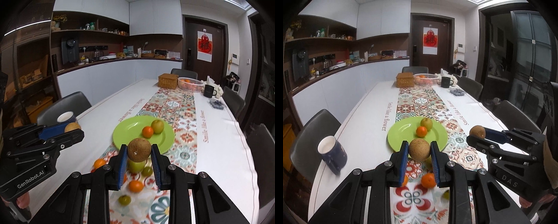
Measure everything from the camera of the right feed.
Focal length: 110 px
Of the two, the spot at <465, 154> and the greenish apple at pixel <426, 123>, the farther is the greenish apple at pixel <426, 123>.
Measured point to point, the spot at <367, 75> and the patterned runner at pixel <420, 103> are 163.8 cm apart.
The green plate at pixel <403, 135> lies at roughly 39.1 cm from the camera.
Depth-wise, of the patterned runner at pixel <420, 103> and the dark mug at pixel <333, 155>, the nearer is the dark mug.
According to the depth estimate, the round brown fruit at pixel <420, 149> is 10.3 cm from the camera.
